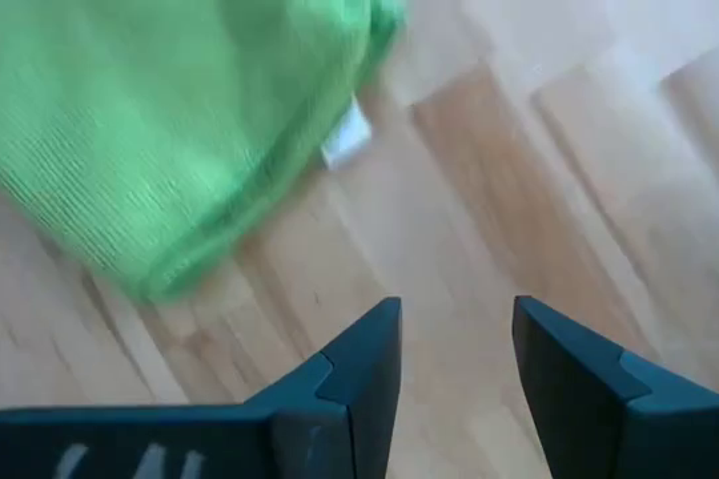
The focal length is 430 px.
Prompt: Gust hitting the towel at [188, 133] on its outward-facing side: would it move right or left in the photo? Answer in JSON.
Response: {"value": "right"}

Prompt: To retreat from the towel at [188, 133], should a gripper at the image's centre head left or right in the picture? Answer in JSON.
Response: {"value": "right"}

